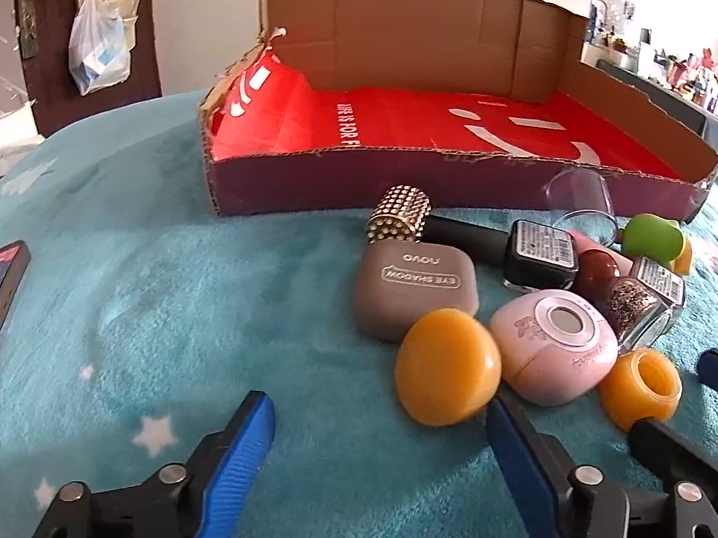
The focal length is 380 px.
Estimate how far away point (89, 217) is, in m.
0.201
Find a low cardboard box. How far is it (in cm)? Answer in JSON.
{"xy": [443, 190], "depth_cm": 19.8}
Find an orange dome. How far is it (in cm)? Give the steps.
Pixel: (447, 367)
Endpoints: (408, 415), (482, 325)
Span in pixels = √((482 − 408)² + (415 − 325)²) = 117 px
Physical span ≈ 3.8 cm
Depth = focal length × physical span / span in pixels = 380 × 3.8 / 117 = 12.3 cm
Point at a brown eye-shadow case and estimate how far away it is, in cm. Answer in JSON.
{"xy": [415, 290], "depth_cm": 14.1}
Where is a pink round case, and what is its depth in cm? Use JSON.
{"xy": [556, 345], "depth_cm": 11.7}
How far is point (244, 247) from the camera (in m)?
0.180
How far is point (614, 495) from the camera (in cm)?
6.2
